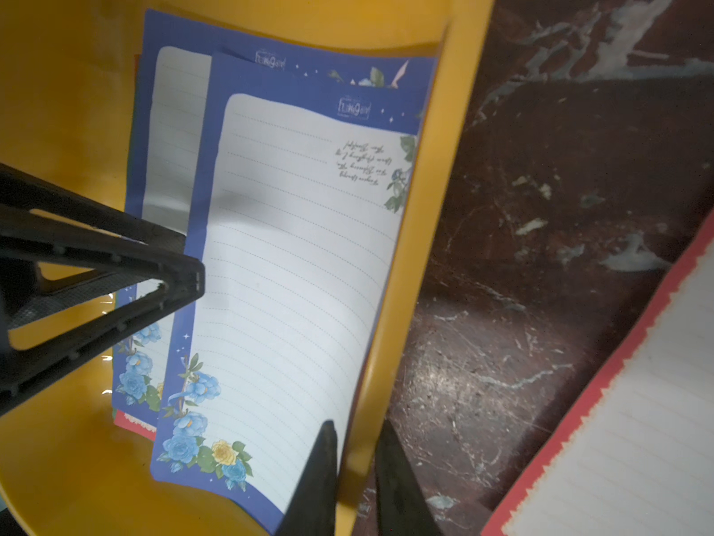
How far from the camera would you say the red-bordered sheet @ 676,394 is? 11.4 cm
What's the range from the camera to the spot at pixel 446,209? 13.5 cm
What depth does the camera see the spot at pixel 249,80 at? 14.5 cm
Which is the more distant of the spot at pixel 203,27 and the spot at pixel 145,428? The spot at pixel 145,428
Estimate the camera's range to the spot at pixel 591,278. 12.0 cm
